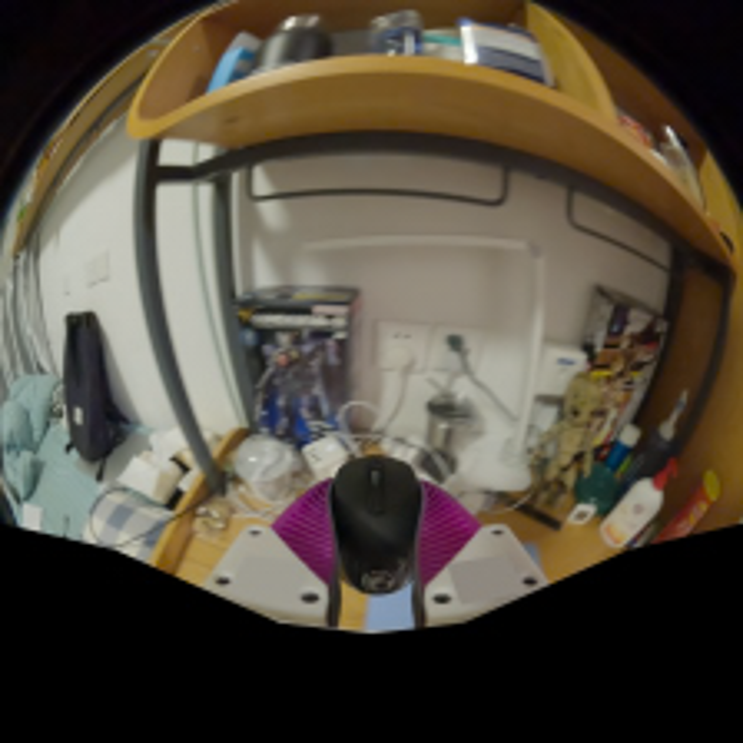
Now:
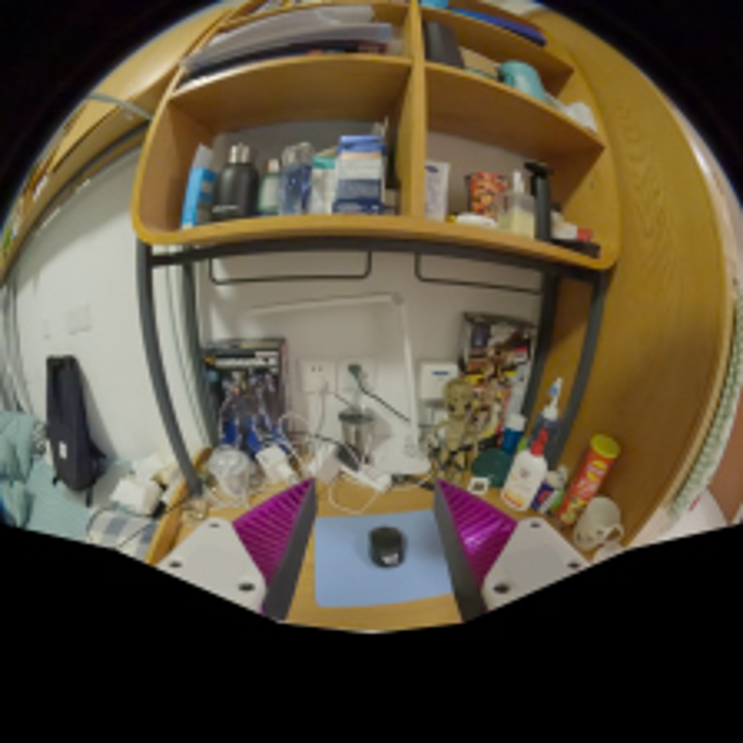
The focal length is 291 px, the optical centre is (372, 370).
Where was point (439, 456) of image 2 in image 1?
[545, 471]
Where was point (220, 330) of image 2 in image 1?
[266, 275]
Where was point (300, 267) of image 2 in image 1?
[387, 188]
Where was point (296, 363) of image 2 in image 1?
[373, 326]
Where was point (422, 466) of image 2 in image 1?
[521, 481]
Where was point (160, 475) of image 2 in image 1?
[182, 456]
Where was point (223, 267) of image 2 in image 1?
[273, 187]
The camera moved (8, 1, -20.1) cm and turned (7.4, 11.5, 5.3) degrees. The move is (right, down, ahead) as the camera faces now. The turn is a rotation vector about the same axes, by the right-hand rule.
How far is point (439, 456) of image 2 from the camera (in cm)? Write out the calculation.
Same point in image 1: (545, 471)
Lens distortion: too large to triangulate
Depth by eye: about 67.2 cm
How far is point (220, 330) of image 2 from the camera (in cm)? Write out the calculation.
Same point in image 1: (266, 275)
Lens distortion: too large to triangulate
Depth by eye: about 63.5 cm
